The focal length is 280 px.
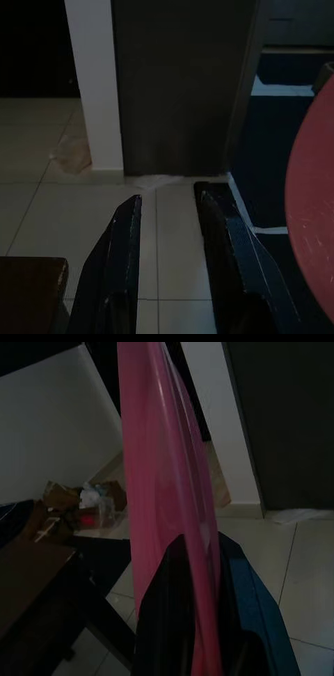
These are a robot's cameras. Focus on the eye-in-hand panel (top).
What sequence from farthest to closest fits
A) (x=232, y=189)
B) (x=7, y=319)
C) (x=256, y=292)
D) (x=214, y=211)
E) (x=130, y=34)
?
(x=232, y=189) → (x=130, y=34) → (x=7, y=319) → (x=214, y=211) → (x=256, y=292)

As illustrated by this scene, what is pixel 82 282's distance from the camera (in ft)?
0.235

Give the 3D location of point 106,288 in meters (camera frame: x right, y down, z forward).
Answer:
(-0.014, 0.028, 0.066)

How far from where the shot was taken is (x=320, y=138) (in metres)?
0.192

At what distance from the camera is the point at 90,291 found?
0.222ft

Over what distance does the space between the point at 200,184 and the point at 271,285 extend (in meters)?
1.202

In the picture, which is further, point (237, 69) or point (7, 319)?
point (237, 69)

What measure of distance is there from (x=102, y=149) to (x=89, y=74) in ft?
1.031

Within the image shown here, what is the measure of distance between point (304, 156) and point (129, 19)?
33.43 inches

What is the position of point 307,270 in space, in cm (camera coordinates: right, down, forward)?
(8.8, 6.5, 18.5)

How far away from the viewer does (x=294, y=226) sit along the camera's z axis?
0.195 metres

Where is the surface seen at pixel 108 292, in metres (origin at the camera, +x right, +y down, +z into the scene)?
(-0.014, 0.029, 0.065)

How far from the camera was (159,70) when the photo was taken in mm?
986

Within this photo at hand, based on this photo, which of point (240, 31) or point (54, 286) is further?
point (240, 31)

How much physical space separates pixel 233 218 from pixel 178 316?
0.859 metres

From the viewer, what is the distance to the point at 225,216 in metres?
0.085

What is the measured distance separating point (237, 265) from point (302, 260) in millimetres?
140

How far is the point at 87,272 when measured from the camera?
0.242 ft

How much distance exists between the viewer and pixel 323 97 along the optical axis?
0.188 meters

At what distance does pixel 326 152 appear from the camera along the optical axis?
0.192 metres

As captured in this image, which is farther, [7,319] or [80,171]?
[80,171]

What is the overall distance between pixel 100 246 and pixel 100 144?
43.59 inches

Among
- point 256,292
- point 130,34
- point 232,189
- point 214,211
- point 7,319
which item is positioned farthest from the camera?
point 232,189
